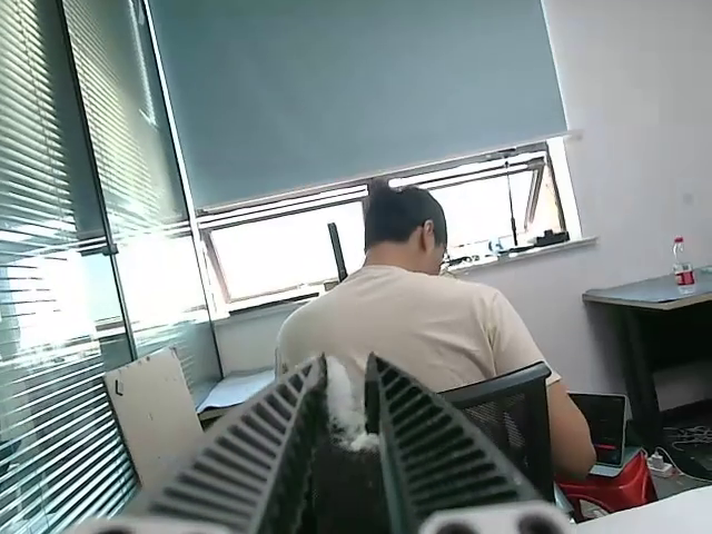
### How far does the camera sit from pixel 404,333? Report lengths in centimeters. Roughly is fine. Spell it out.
Eighty-one centimetres

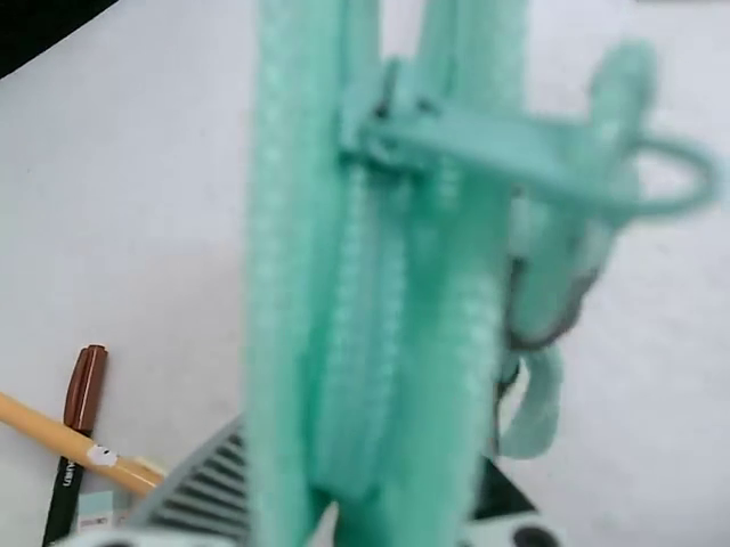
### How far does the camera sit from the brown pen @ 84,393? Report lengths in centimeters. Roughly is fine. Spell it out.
Twenty-three centimetres

